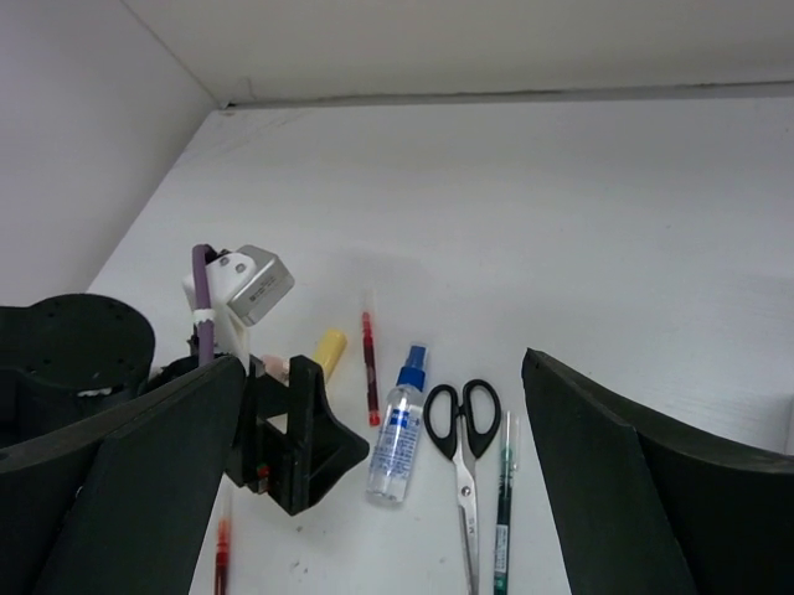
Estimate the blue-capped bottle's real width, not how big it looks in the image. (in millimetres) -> Somewhere near 30 millimeters.
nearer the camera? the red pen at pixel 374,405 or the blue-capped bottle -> Pretty sure it's the blue-capped bottle.
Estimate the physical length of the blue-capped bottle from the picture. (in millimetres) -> Somewhere around 129 millimeters.
